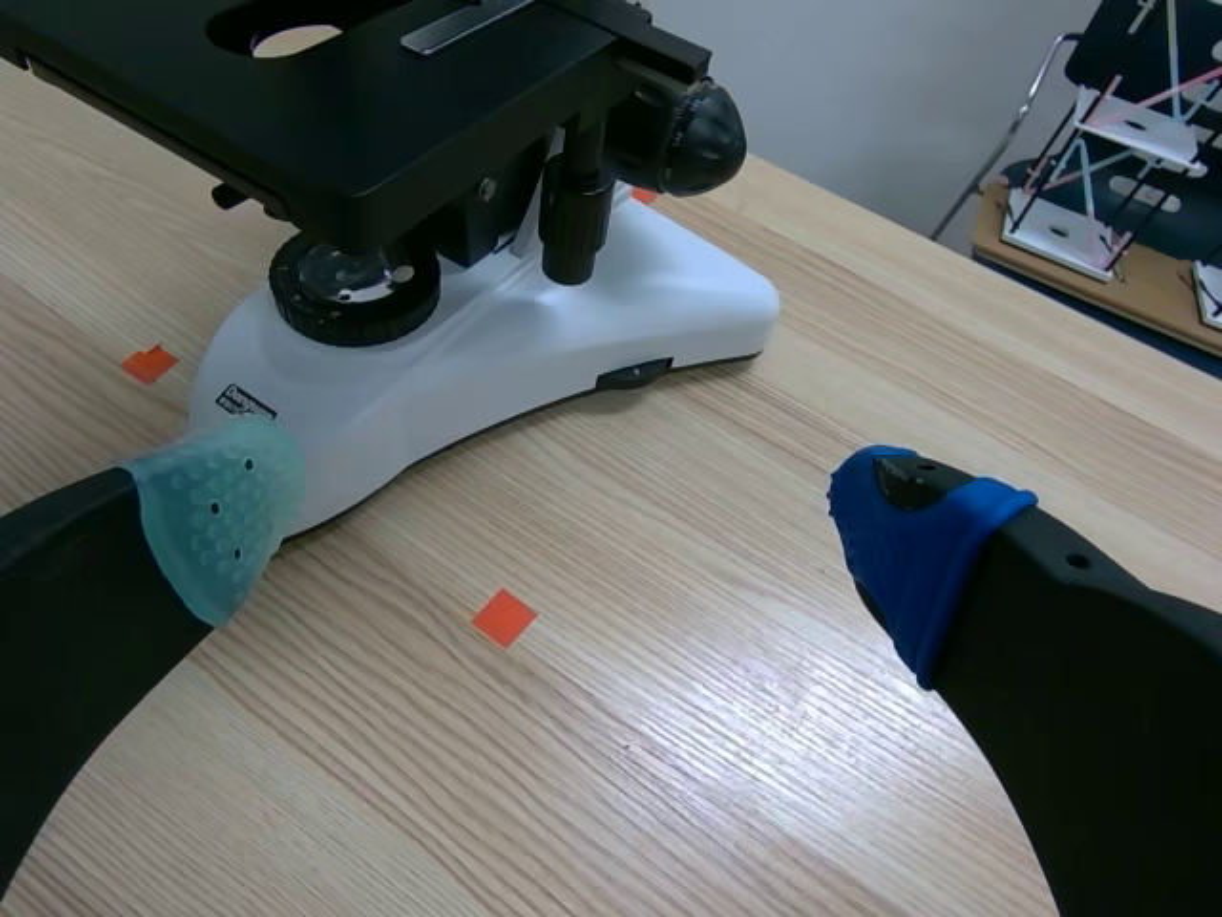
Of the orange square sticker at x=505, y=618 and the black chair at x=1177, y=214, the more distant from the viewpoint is the black chair.
